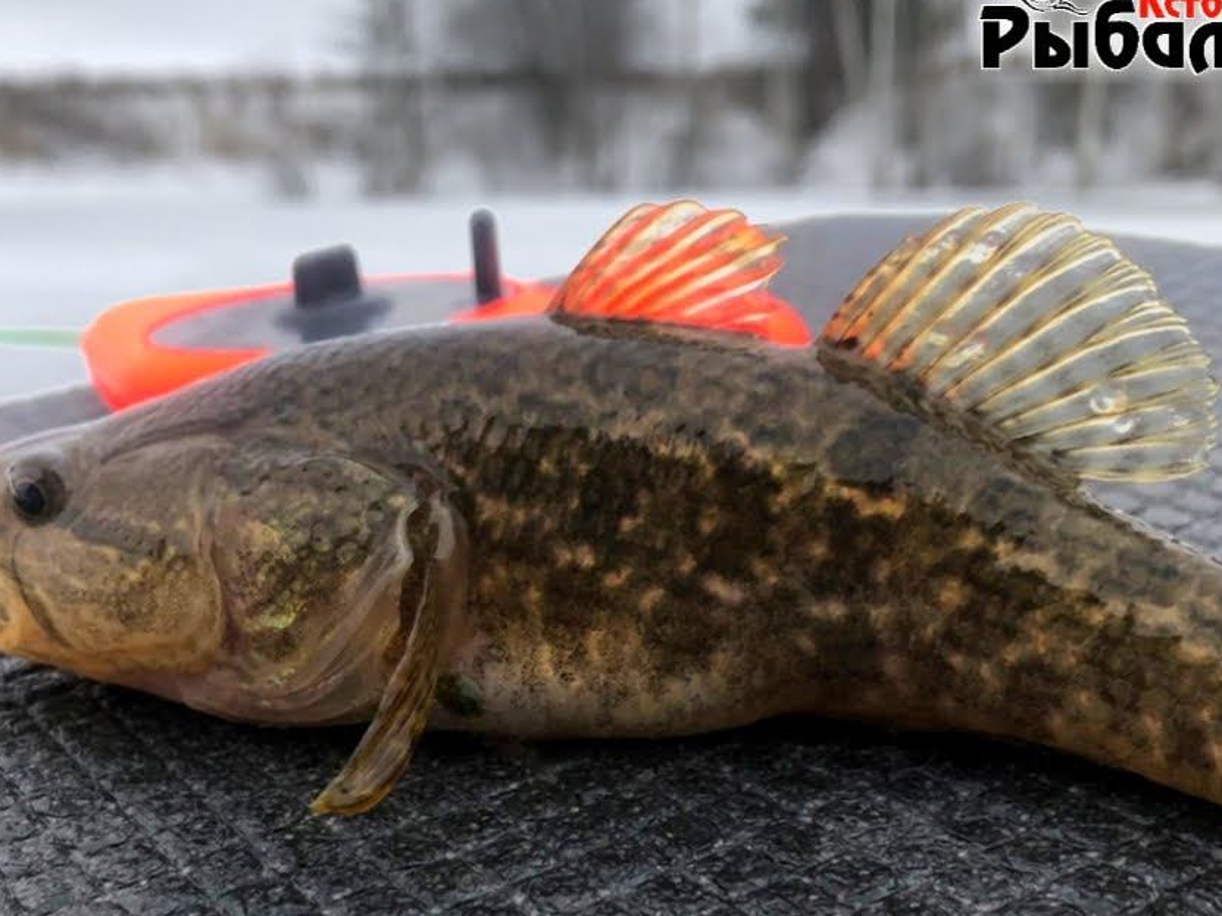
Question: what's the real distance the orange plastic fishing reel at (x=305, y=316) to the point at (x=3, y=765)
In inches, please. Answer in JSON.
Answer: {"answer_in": 5.6}

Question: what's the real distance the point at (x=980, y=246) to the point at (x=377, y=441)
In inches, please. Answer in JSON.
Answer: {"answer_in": 2.4}

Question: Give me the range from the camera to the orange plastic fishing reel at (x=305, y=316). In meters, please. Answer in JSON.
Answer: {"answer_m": 0.348}

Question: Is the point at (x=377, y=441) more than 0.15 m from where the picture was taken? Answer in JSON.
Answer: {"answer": true}

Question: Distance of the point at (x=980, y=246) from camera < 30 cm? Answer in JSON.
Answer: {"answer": true}

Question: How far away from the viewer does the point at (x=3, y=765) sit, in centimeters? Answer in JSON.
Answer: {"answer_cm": 21.9}

